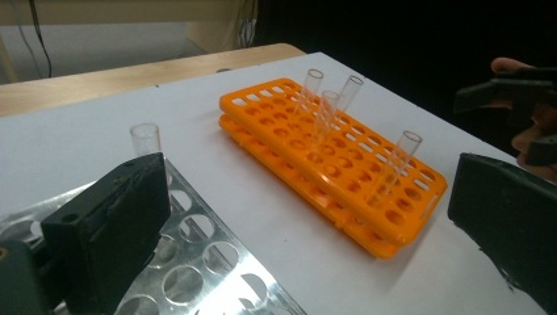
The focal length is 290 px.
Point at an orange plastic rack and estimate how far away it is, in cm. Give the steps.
Position in the image: (331, 176)
Endpoints: (222, 96), (423, 225)
Size in the image = sqrt((423 - 222)^2 + (225 - 96)^2) = 239 px
Physical size: about 24.2 cm
Distance = focal length * physical size / size in the image = 290 * 24.2 / 239 = 29.4 cm
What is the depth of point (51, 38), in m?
1.715
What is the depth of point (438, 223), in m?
0.320
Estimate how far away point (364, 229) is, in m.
0.262
